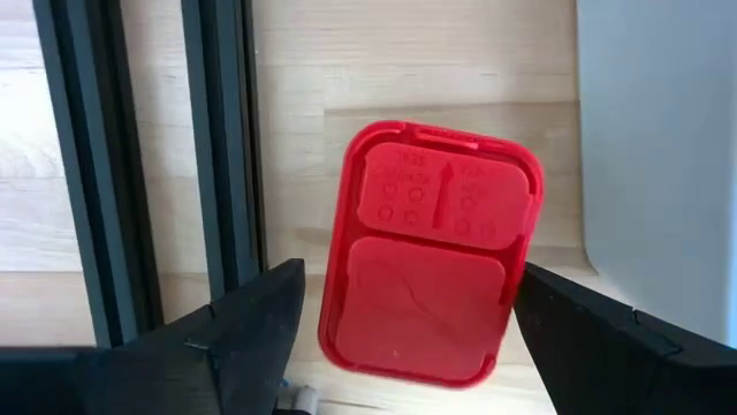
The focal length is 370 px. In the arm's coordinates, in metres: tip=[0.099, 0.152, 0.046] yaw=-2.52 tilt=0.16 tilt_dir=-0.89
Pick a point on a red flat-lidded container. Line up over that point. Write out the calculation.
Red flat-lidded container: at (428, 253)
Where the gripper would land: (406, 276)
Gap right in the picture ≈ 0.004 m
Gap up in the picture ≈ 0.011 m
Picture right, in the arm's axes = (cos(yaw), sin(yaw)) = (cos(-2.52), sin(-2.52)) = (-0.813, -0.582)
Picture up, in the arm's axes = (-sin(yaw), cos(yaw)) = (0.582, -0.813)
Move = gap right * picture right + gap up * picture up = 0.004 * (-0.813, -0.582) + 0.011 * (0.582, -0.813) = (0.003, -0.011) m
Target = tip + move = (0.099, 0.152) + (0.003, -0.011) = (0.102, 0.141) m
Length of the move = sqrt(0.003^2 + (-0.011)^2) = 0.011 m
Lined up before the move (within 0.02 m)? 0.011 < 0.02, so yes
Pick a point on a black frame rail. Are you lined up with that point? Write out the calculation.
Black frame rail: at (225, 150)
Where the gripper would land: (406, 276)
Gap right in the picture ≈ -0.070 m
Gap up in the picture ≈ 0.036 m
Picture right, in the arm's axes = (cos(yaw), sin(yaw)) = (cos(-2.52), sin(-2.52)) = (-0.813, -0.582)
Picture up, in the arm's axes = (-sin(yaw), cos(yaw)) = (0.582, -0.813)
Move = gap right * picture right + gap up * picture up = -0.070 * (-0.813, -0.582) + 0.036 * (0.582, -0.813) = (0.078, 0.011) m
Target = tip + move = (0.099, 0.152) + (0.078, 0.011) = (0.177, 0.163) m
Length of the move = sqrt(0.078^2 + 0.011^2) = 0.079 m
Lined up (within 0.02 m)? 0.079 >= 0.02, so no
